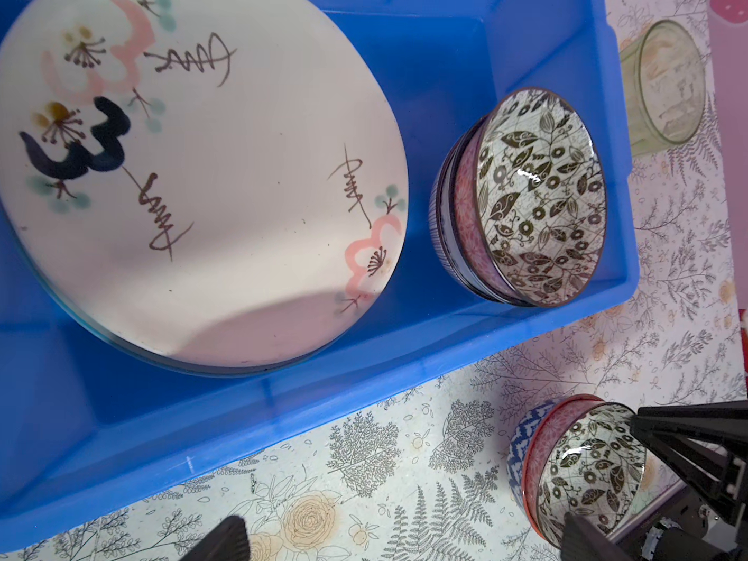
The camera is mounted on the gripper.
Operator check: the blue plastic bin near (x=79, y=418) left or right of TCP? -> That's left.
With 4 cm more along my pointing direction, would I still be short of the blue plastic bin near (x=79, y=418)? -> Yes.
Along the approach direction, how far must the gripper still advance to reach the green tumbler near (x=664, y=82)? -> About 25.4 cm.
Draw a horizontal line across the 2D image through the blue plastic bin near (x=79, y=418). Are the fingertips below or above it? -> In the 2D image, the fingertips are below the blue plastic bin near (x=79, y=418).
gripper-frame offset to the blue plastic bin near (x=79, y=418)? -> Move the gripper 17.5 cm to the left, 3.6 cm down and 9.2 cm forward.
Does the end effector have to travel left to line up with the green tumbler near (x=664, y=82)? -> No.
